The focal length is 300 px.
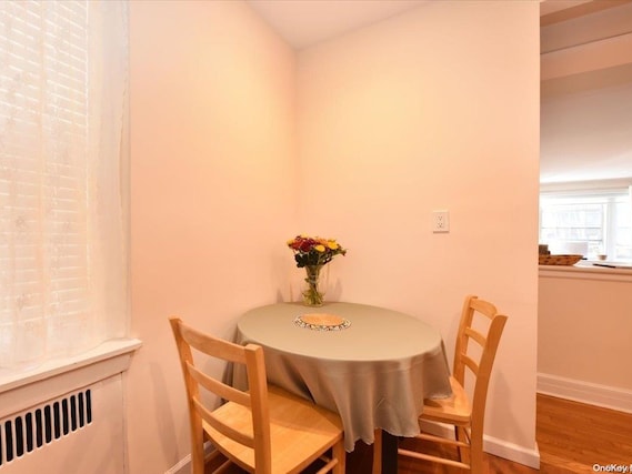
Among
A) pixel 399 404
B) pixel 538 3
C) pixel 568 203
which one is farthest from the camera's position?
pixel 568 203

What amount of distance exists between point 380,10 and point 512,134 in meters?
1.06

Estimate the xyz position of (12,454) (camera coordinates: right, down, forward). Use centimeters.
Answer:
(-86, 62, 80)

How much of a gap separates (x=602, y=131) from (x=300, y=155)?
3657mm

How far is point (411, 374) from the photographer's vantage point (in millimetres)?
1066

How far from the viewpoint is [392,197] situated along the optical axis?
1839 mm

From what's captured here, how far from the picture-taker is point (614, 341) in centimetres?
213

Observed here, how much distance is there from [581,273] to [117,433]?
292 cm

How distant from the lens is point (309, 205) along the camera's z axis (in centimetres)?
212

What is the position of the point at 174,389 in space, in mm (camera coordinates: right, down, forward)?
(-624, 669, 1272)

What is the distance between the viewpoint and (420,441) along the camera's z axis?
1.68 meters

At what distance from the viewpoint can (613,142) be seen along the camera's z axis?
4.01 m

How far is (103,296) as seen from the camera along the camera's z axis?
105 centimetres

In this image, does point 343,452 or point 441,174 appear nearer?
point 343,452

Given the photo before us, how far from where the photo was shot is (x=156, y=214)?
1190 millimetres

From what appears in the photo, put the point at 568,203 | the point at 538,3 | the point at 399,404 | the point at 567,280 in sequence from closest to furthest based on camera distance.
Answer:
1. the point at 399,404
2. the point at 538,3
3. the point at 567,280
4. the point at 568,203

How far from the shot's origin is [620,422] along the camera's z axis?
191 cm

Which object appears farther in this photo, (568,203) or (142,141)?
(568,203)

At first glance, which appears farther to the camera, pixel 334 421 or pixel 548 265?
pixel 548 265

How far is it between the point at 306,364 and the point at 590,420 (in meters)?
2.02

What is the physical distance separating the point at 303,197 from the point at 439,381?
1.40m

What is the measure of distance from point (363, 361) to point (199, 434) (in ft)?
2.12

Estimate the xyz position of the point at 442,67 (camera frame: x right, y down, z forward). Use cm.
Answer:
(70, -96, 171)
